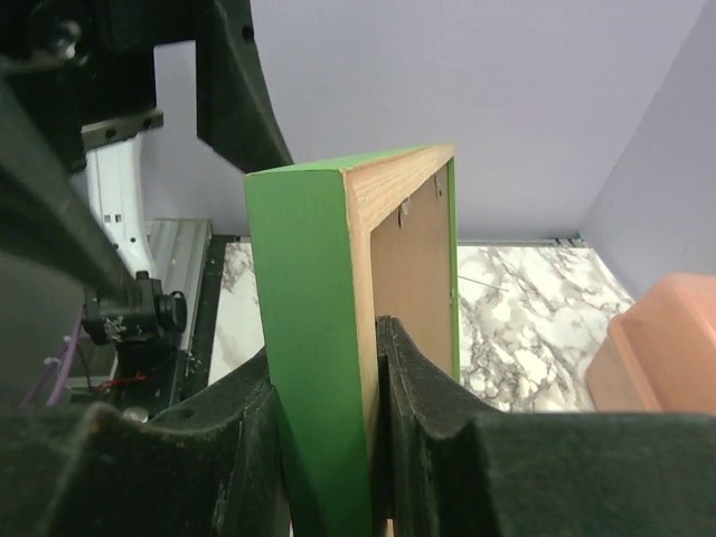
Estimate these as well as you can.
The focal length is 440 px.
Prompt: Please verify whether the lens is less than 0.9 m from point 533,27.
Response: Yes

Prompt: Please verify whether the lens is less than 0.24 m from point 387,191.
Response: Yes

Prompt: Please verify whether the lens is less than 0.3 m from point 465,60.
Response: No

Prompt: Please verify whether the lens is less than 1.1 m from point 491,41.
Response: Yes

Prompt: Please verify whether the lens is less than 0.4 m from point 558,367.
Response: No

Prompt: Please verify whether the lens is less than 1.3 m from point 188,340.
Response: Yes

